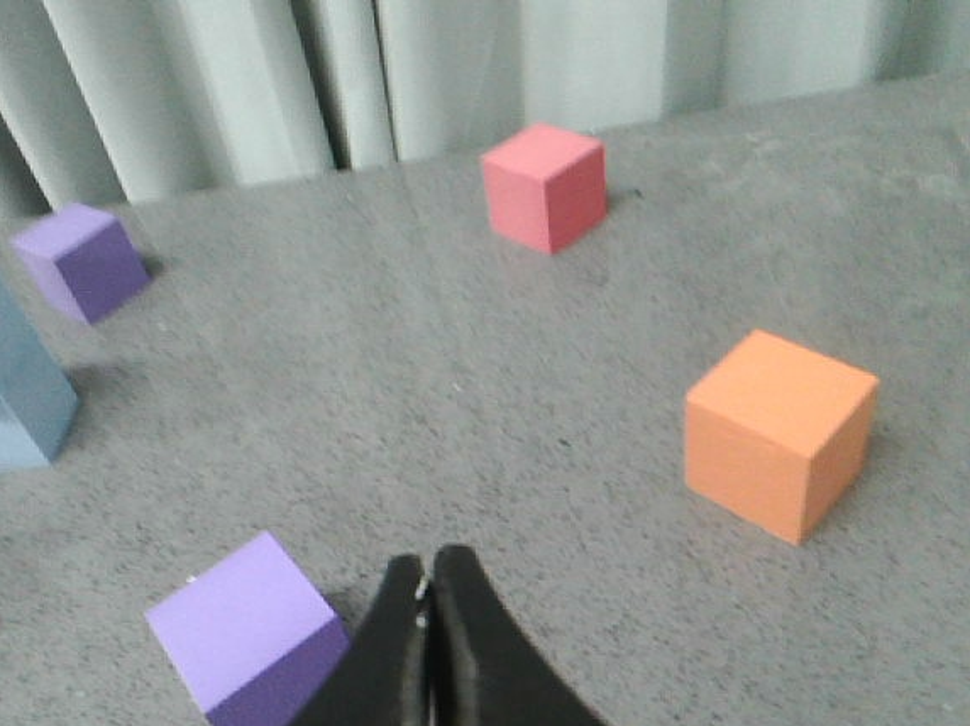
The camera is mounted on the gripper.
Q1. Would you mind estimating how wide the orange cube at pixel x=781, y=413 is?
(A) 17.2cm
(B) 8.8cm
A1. (B) 8.8cm

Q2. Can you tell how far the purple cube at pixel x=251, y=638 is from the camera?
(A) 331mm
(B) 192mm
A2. (A) 331mm

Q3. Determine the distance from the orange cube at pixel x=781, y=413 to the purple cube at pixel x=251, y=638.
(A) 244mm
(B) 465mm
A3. (A) 244mm

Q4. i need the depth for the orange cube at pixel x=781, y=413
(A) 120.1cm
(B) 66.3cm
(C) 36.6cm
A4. (C) 36.6cm

